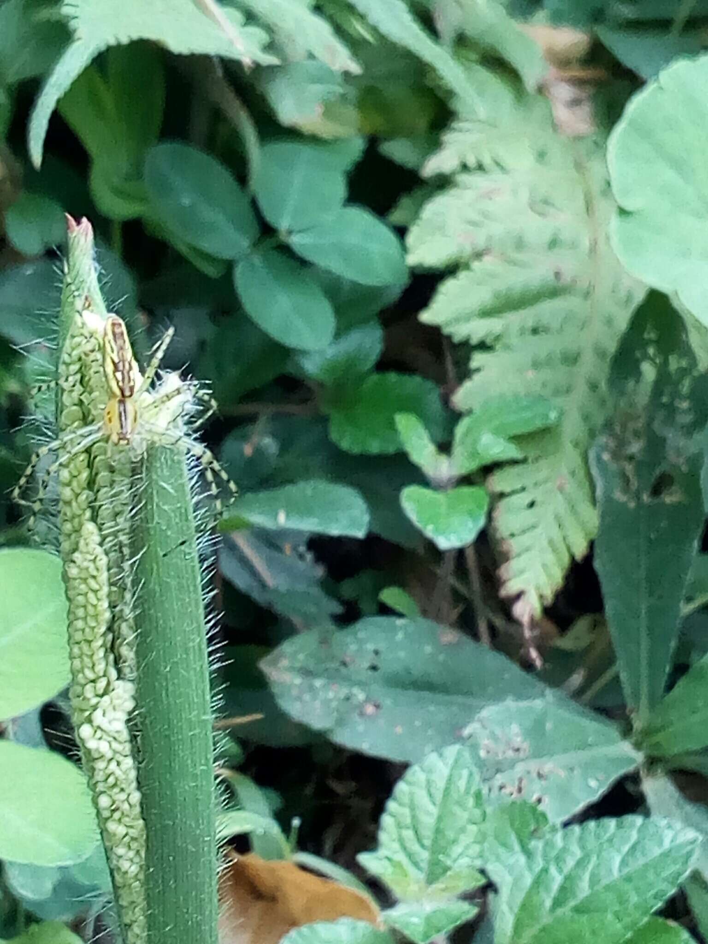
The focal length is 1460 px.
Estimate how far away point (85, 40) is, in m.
0.21
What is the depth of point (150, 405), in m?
0.16
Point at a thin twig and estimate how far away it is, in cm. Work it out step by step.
Location: (477, 595)
Edge pixels: (468, 544), (490, 647)
Apparent size = sqrt((490 - 468)^2 + (647 - 544)^2) = 105 px
Real size: about 1.9 cm
Distance = focal length * real size / apparent size = 1460 * 1.9 / 105 = 26.4 cm
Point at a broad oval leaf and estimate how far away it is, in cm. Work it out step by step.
Location: (391, 684)
Edge pixels: (269, 681), (546, 690)
Apparent size = sqrt((546 - 269)^2 + (690 - 681)^2) = 277 px
Real size: about 4.5 cm
Distance = focal length * real size / apparent size = 1460 * 4.5 / 277 = 23.7 cm
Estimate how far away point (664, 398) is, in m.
0.24
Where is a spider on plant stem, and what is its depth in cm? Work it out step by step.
Location: (131, 417)
Edge pixels: (12, 491), (193, 385)
Apparent size = sqrt((193 - 12)^2 + (491 - 385)^2) = 210 px
Real size: about 2.2 cm
Distance = focal length * real size / apparent size = 1460 * 2.2 / 210 = 15.3 cm
